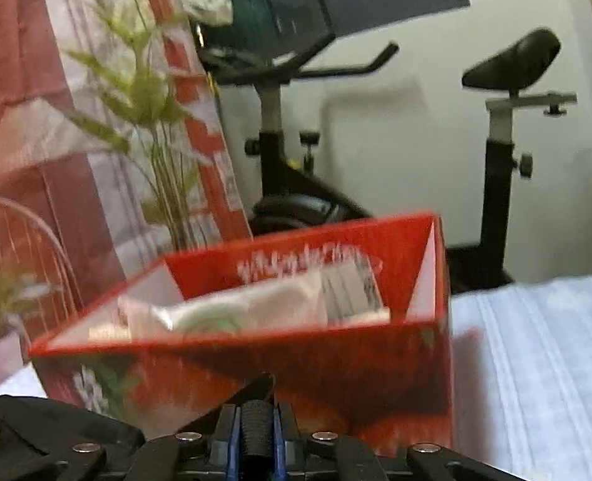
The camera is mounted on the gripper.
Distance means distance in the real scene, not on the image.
The distance separating point <27, 4> and point <413, 124> is roughly 3 ft.
Between point <224, 65> and point <211, 257>, the one that lies farther from the camera is point <224, 65>.
Between point <224, 65> and point <507, 266>, the distance is 3 ft.
Looking through the camera, point <507, 266> is about 4 ft away.
From the lens, point <359, 142> is about 5 ft away.
The range from the camera to point <386, 94> is 4 ft.
Point <413, 124> sits 4 ft from the camera.
